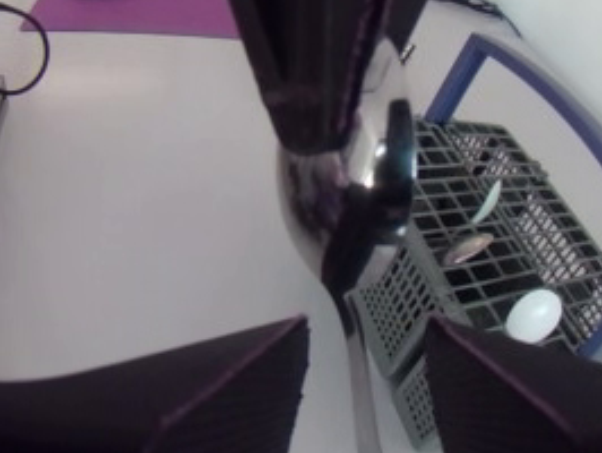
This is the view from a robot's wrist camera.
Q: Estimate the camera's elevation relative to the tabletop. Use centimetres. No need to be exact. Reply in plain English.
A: The camera is 33 cm above the tabletop.
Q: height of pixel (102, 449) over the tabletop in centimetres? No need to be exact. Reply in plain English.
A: Measured up from the tabletop, pixel (102, 449) is at 28 cm.
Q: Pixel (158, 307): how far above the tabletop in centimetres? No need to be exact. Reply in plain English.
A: Relative to the tabletop, the height of pixel (158, 307) is 0 cm.
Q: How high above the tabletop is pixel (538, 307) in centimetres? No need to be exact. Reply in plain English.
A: Pixel (538, 307) is 15 cm above the tabletop.
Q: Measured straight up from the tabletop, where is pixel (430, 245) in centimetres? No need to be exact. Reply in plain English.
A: Measured up from the tabletop, pixel (430, 245) is at 12 cm.
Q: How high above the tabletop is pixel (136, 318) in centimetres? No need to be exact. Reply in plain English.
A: Measured up from the tabletop, pixel (136, 318) is at 0 cm.
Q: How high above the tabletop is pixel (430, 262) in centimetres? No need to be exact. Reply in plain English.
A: Pixel (430, 262) is 12 cm above the tabletop.
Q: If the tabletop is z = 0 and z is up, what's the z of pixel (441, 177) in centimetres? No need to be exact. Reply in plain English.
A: Pixel (441, 177) is 12 cm above the tabletop.
